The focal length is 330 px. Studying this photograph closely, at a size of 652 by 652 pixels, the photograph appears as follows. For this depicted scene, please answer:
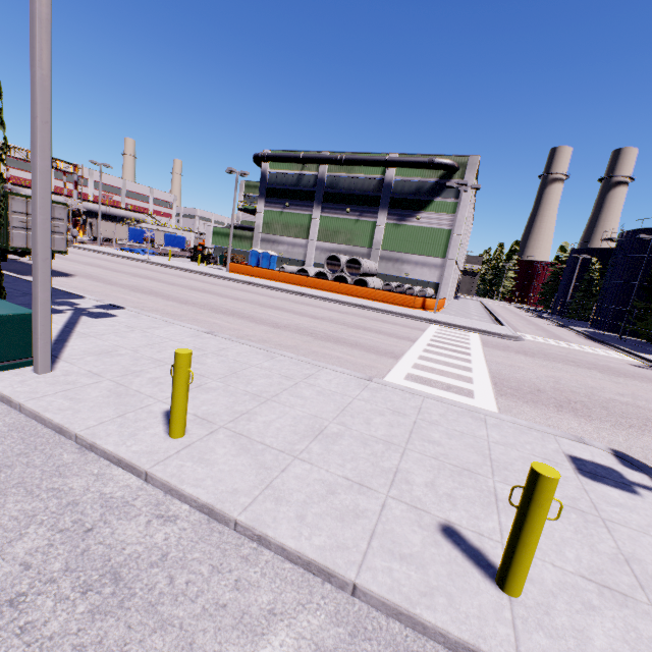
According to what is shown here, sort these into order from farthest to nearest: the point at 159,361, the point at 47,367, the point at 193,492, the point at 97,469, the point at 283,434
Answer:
the point at 159,361, the point at 47,367, the point at 283,434, the point at 97,469, the point at 193,492

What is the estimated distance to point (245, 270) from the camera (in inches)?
1292

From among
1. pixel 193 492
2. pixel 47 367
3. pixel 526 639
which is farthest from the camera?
pixel 47 367

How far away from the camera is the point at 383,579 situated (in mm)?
2830

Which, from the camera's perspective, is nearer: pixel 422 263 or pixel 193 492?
pixel 193 492

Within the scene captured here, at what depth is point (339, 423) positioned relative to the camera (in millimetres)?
5484

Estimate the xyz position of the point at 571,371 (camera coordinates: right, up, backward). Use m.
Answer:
(10.50, -1.94, -13.97)

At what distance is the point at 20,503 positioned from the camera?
10.3 ft

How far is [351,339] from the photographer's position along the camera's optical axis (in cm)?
1314

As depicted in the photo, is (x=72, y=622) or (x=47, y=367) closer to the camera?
(x=72, y=622)

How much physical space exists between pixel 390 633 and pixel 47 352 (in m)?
6.28

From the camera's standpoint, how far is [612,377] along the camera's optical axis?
46.3ft

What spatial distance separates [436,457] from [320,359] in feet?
17.6

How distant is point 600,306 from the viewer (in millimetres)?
40906

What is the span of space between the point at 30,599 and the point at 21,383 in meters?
3.90

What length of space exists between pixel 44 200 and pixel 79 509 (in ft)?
15.0

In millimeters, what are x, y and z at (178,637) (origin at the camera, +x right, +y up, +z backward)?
(-1040, -2198, -2303)

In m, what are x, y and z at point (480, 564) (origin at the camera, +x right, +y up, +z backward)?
(1.49, -2.30, -3.14)

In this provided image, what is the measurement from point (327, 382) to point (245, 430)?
276 cm

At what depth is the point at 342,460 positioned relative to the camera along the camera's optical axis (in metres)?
4.44

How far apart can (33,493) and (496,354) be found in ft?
52.6

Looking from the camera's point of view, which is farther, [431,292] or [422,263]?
[422,263]

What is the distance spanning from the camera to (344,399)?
648 centimetres
